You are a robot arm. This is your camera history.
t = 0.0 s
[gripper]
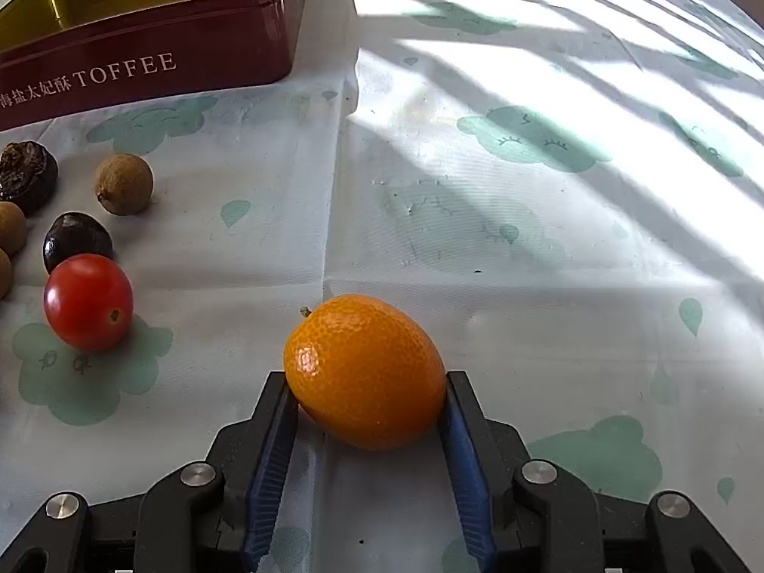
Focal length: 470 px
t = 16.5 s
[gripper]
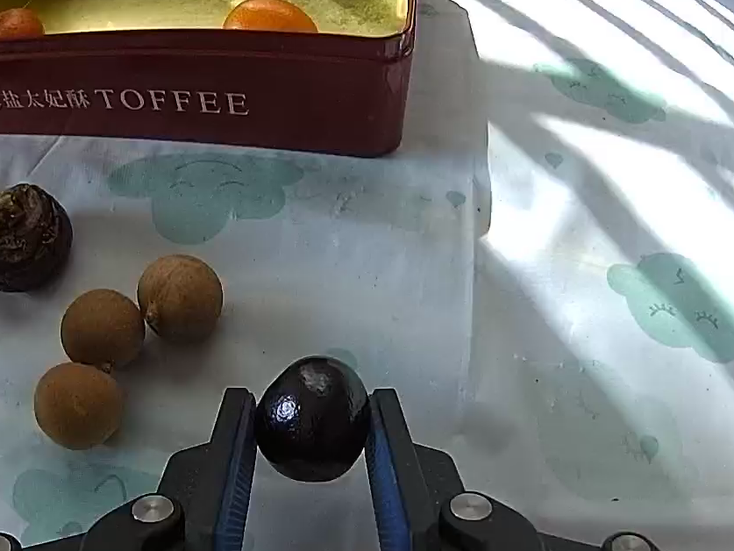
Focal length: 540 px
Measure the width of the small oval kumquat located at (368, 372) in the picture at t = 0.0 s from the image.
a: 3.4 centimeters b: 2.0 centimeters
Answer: a
